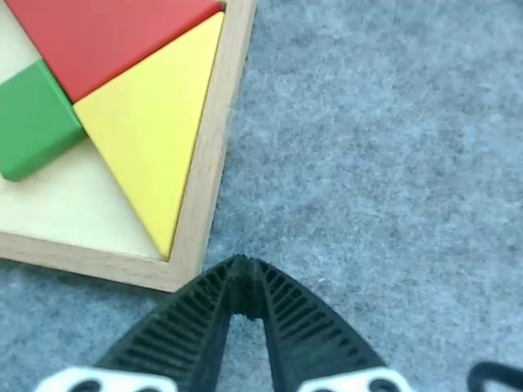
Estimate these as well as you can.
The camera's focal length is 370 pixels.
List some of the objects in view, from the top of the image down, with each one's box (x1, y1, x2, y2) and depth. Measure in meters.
- wooden puzzle tray: [0, 0, 256, 292], 0.140 m
- red triangle block: [6, 0, 221, 103], 0.141 m
- yellow triangle block: [74, 12, 223, 257], 0.135 m
- green block: [0, 60, 86, 181], 0.137 m

